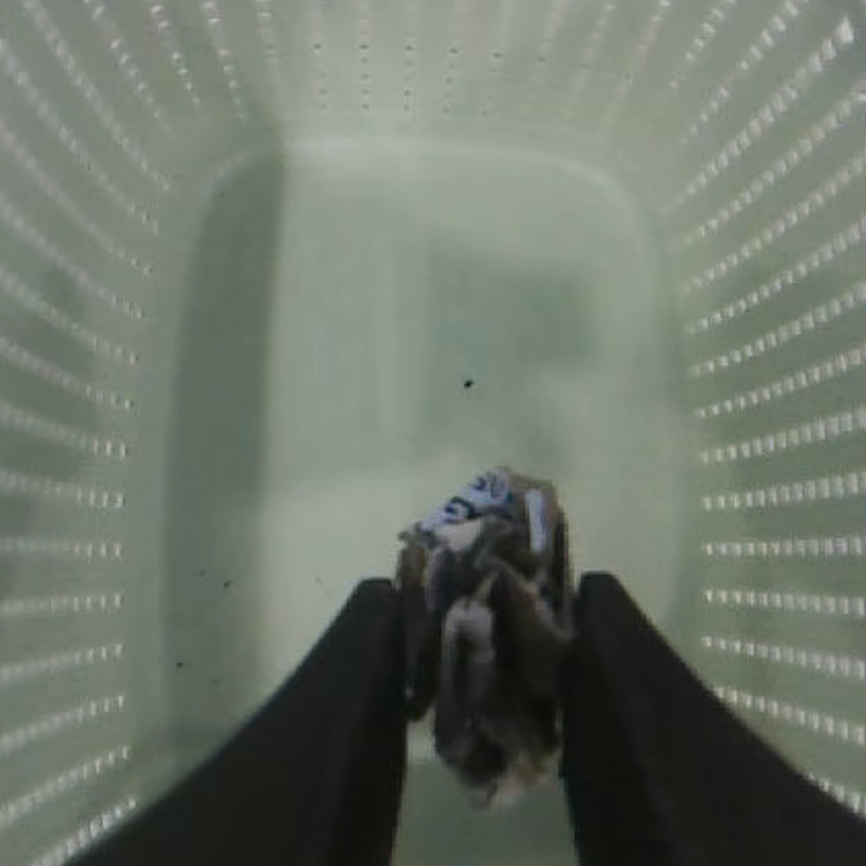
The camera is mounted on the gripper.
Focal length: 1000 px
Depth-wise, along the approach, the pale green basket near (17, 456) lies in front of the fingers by 5.8cm.
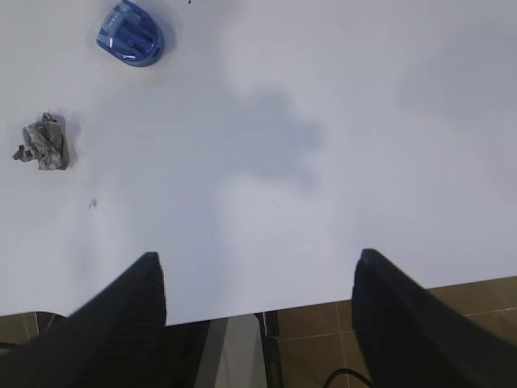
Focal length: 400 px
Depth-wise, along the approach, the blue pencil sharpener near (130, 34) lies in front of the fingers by 18.4cm.
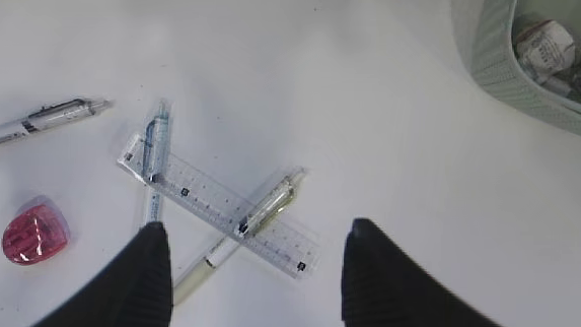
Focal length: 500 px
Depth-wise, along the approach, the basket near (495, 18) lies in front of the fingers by 21.3cm.
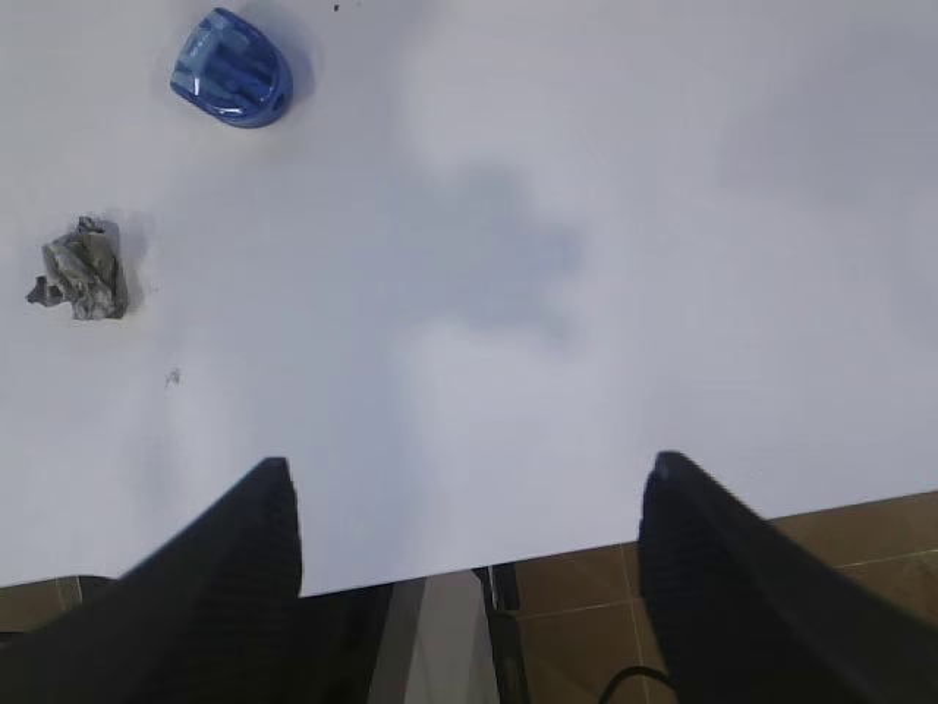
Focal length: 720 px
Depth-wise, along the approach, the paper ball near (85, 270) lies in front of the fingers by 15.7cm.
